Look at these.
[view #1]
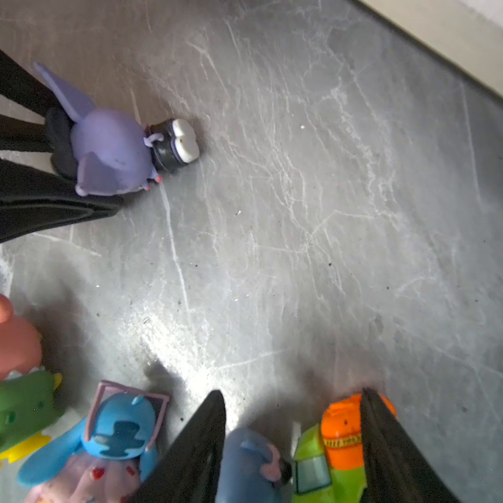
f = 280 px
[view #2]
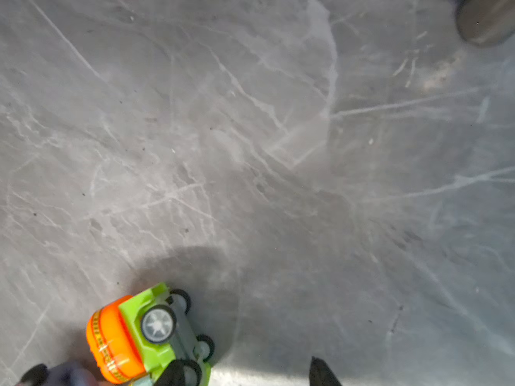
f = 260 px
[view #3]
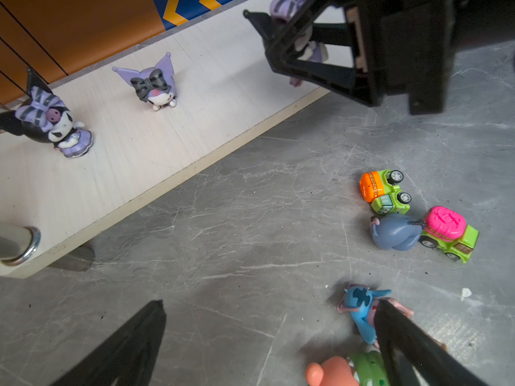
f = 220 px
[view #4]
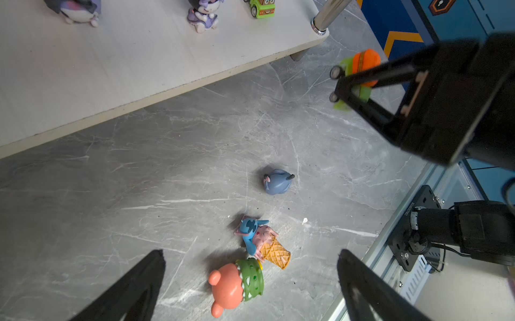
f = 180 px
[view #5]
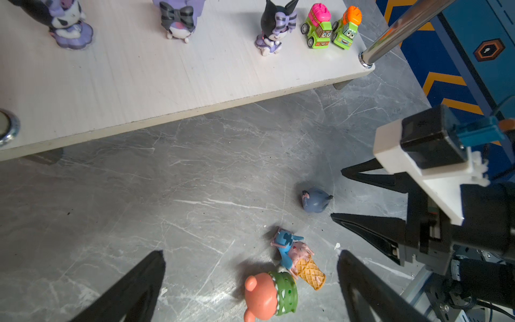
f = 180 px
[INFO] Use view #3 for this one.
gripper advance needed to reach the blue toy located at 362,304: 5.9 cm
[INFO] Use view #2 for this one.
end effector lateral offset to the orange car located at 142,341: 3.9 cm to the left
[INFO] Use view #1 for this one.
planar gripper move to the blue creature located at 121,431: 6.7 cm to the left, 2.6 cm down
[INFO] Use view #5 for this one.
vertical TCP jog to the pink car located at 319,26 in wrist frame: 12.9 cm up
